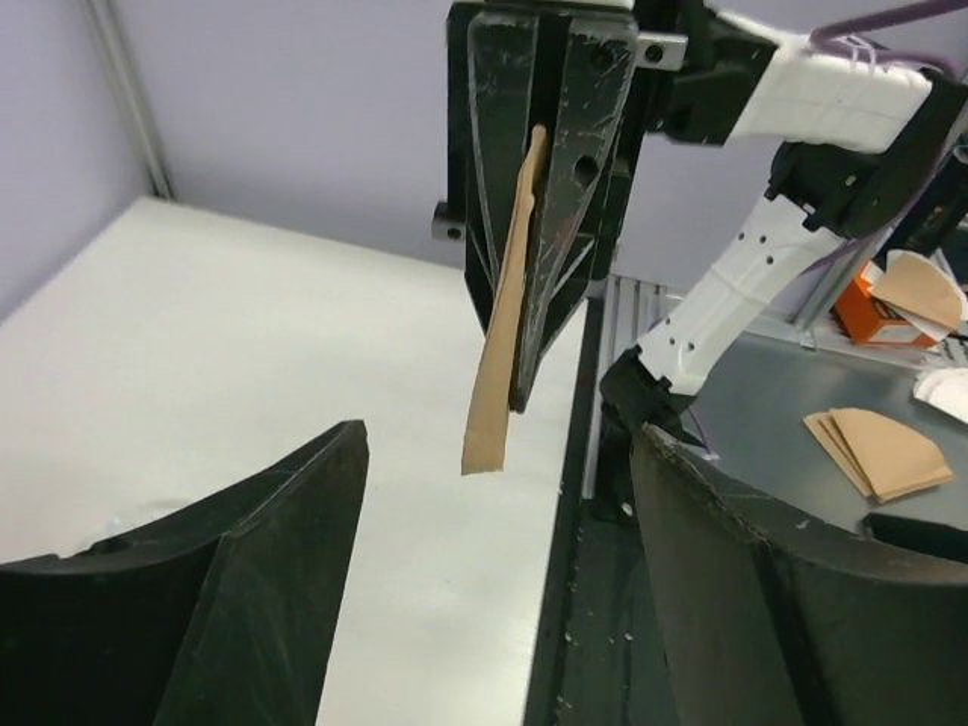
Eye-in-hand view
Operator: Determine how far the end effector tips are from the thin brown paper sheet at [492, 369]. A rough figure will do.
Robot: My estimate: 2 cm.
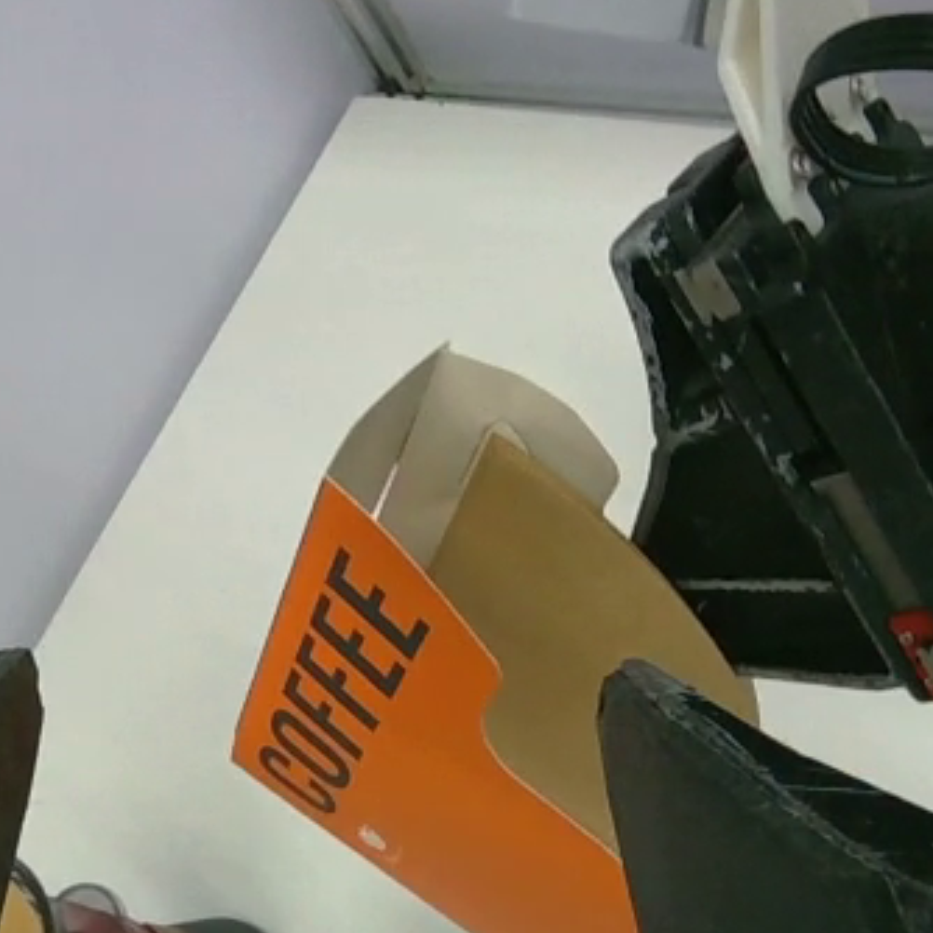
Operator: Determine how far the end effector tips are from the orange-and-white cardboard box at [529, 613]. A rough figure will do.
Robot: My estimate: 11 cm.
